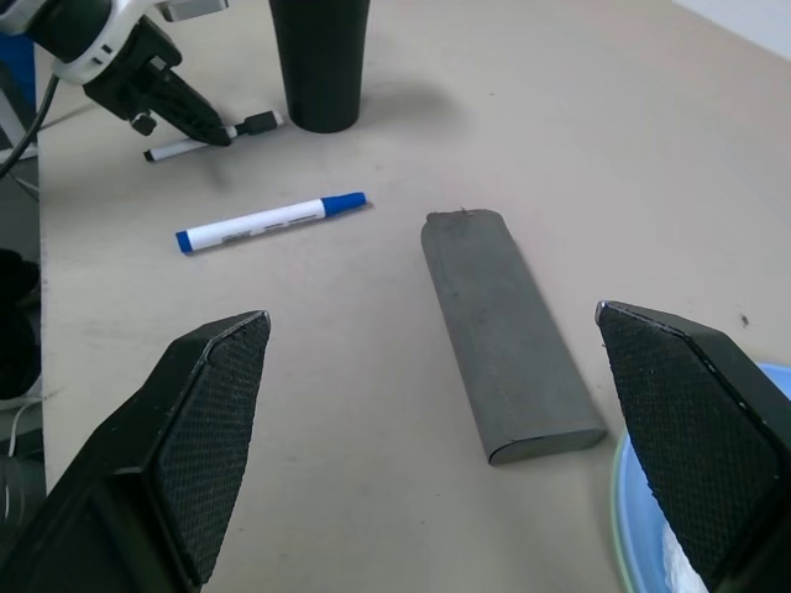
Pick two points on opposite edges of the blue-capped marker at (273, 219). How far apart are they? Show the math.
True span ≈ 12.6 cm
Opposite edges: (179, 243), (364, 197)
Span in the image = √((364 − 179)² + (243 − 197)²) = 191 px
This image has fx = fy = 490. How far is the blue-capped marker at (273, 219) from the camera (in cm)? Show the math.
Distance = focal length × true span / span in the image = 490 × 12.6 / 191 = 32.3 cm
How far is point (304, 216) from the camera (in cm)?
33.3
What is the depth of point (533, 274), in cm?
31.1
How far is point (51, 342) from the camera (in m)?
0.271
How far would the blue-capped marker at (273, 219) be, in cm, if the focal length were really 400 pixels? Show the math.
Distance = focal length × true span / span in the image = 400 × 12.6 / 191 = 26.4 cm
